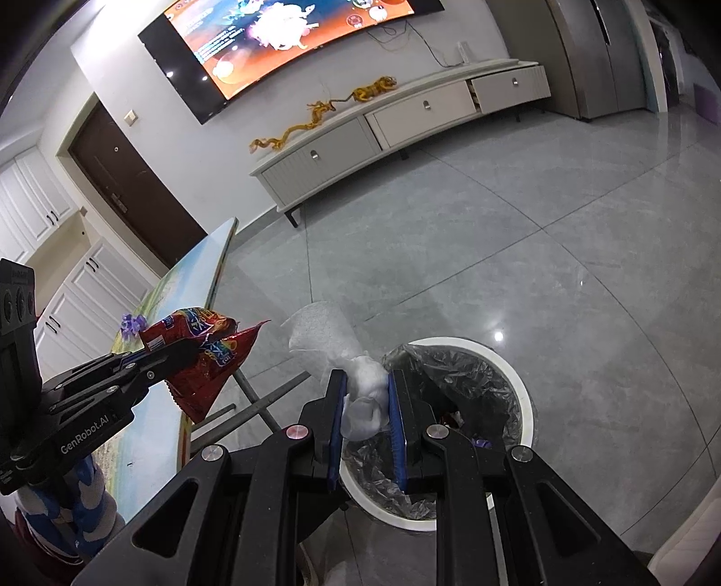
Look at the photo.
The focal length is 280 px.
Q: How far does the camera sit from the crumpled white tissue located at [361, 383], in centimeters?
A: 11.4 centimeters
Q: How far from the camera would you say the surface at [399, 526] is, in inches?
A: 9.1 inches
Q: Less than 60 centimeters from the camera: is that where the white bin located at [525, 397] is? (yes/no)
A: Yes
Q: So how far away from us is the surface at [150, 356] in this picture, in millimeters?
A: 126 millimeters
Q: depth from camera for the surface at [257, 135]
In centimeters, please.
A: 127.4 centimeters
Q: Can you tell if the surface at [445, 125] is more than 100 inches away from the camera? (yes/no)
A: No
